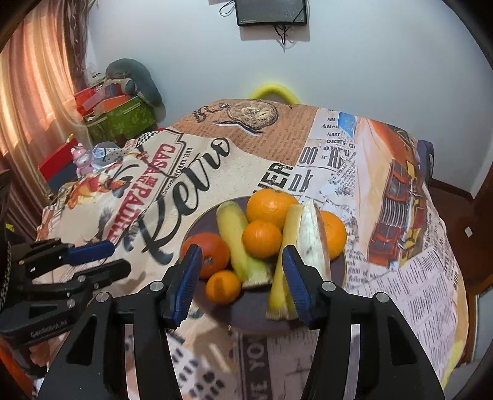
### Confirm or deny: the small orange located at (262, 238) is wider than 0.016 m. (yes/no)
Yes.

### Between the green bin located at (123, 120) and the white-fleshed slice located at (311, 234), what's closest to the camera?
The white-fleshed slice.

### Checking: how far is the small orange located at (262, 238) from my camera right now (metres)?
~0.170 m.

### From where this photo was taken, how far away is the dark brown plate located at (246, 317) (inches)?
~6.3 in.

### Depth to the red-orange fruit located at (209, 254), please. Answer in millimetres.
~173 mm.

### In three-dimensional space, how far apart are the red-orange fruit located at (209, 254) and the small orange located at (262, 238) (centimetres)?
~5.1 cm.

